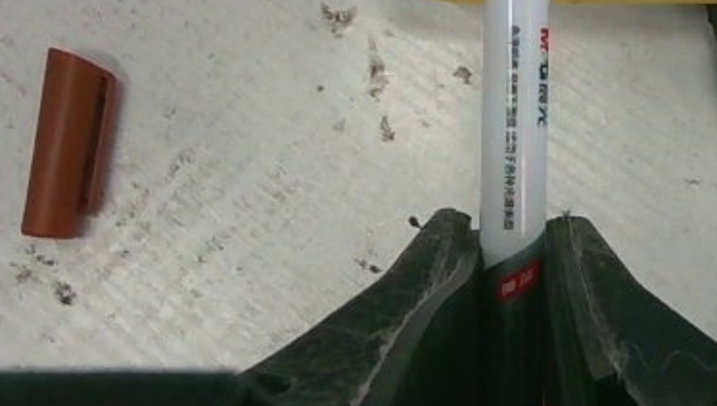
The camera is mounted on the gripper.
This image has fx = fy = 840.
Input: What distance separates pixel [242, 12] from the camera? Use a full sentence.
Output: Looking through the camera, pixel [242, 12] is about 0.205 m away.
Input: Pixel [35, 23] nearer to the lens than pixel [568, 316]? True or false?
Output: false
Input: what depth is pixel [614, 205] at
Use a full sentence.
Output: The camera sees pixel [614, 205] at a depth of 0.191 m.
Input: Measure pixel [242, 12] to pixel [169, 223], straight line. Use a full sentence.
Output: Measured point to point, pixel [242, 12] and pixel [169, 223] are 0.052 m apart.
